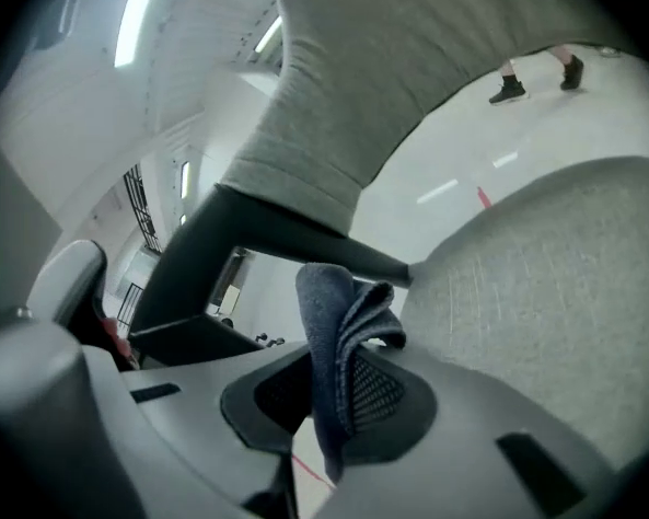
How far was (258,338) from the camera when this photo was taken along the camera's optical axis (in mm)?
1373

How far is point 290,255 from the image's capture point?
146 millimetres

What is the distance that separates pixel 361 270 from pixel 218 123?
414.0cm

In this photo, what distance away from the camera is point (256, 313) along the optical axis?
1801 millimetres

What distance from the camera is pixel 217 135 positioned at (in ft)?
8.611

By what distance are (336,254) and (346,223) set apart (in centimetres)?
3.2

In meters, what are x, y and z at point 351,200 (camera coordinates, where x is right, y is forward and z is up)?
(0.027, 0.159, 0.059)

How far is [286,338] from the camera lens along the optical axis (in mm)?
1175

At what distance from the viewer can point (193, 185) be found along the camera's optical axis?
12.327 feet

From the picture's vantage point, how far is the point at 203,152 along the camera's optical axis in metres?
2.953

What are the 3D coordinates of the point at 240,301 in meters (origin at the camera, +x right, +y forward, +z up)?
(-1.001, 1.812, -0.498)

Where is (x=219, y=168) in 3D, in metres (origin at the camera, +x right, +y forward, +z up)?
(-2.541, 3.300, 2.182)

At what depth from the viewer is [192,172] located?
3.385 m

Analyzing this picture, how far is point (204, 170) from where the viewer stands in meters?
3.346

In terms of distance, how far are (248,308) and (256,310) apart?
0.094 m
